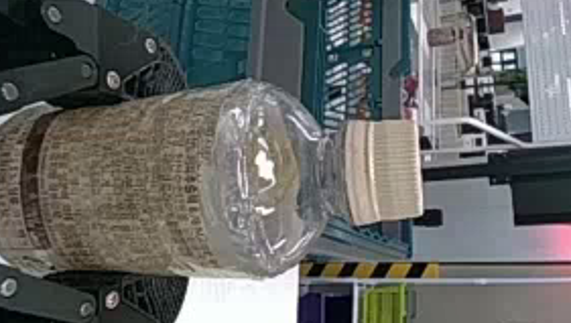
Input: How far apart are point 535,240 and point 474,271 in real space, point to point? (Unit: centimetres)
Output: about 33.0 cm
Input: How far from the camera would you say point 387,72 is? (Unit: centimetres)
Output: about 62.3 cm
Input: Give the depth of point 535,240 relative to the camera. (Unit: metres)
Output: about 1.978 m
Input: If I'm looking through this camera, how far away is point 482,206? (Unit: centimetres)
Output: about 213.6 cm
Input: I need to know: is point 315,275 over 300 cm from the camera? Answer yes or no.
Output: no
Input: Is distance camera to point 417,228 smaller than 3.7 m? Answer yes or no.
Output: yes
